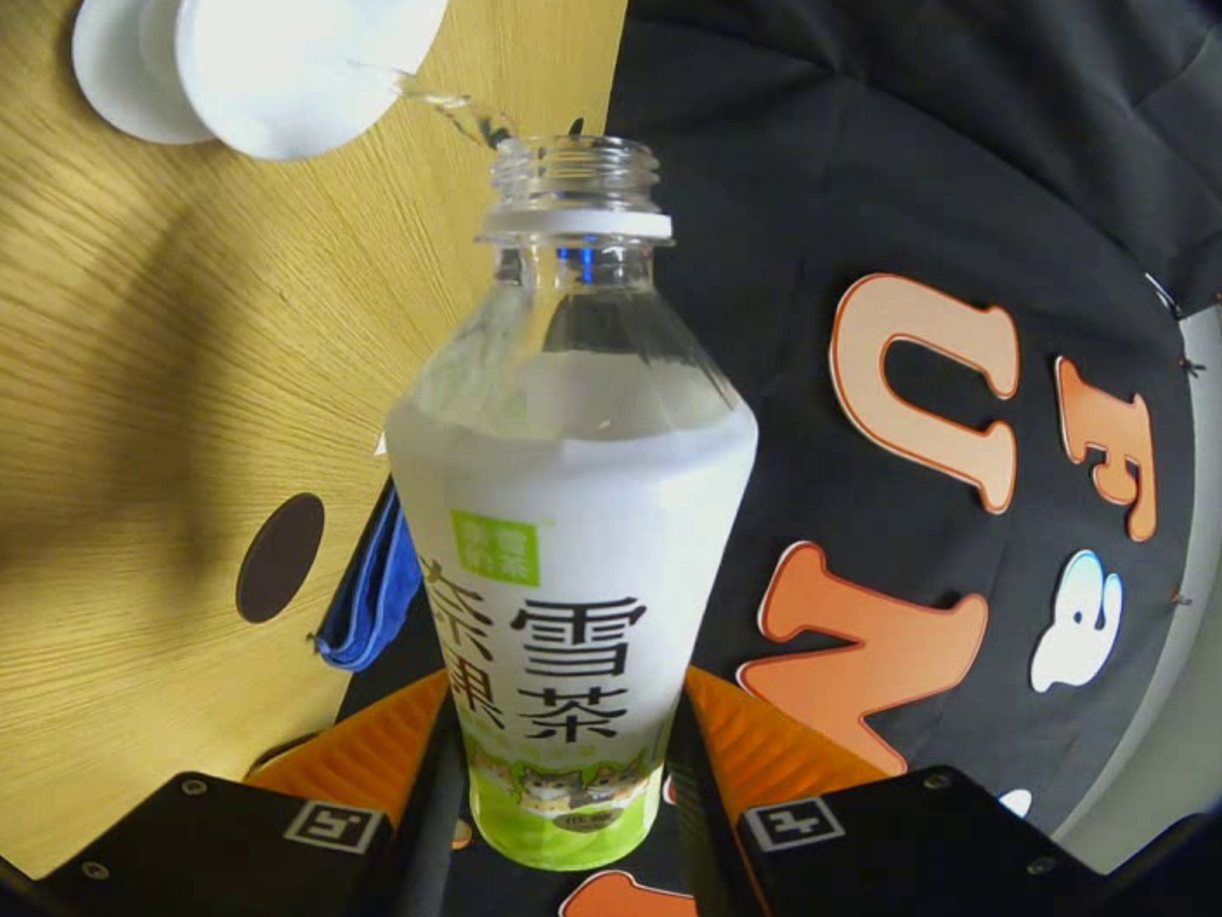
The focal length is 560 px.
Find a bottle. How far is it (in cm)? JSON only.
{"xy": [574, 422], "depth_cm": 7.2}
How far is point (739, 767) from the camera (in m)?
0.088
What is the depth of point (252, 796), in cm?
6.6
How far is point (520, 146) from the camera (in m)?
0.079
